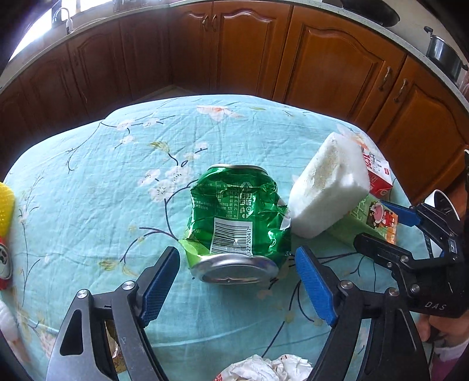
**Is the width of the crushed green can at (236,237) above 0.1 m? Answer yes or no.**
no

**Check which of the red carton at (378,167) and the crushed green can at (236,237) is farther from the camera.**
the red carton

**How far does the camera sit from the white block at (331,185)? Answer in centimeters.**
~9.5 cm

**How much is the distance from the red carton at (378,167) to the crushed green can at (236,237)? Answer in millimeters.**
~201 mm

